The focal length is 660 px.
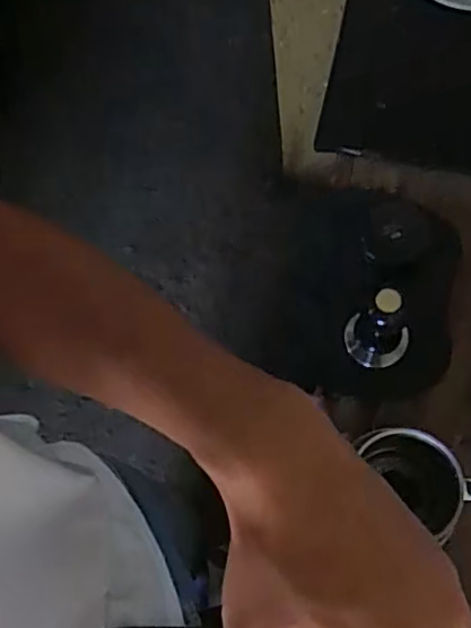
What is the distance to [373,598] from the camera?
207 mm

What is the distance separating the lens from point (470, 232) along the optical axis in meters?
0.640

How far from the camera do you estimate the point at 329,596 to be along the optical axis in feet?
0.685

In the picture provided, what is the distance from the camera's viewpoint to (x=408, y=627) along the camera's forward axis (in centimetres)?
20.4

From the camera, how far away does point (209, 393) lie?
0.252 meters

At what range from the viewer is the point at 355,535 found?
21.6cm

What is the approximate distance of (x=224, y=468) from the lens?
23.0 centimetres

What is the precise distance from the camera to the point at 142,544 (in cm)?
43.8
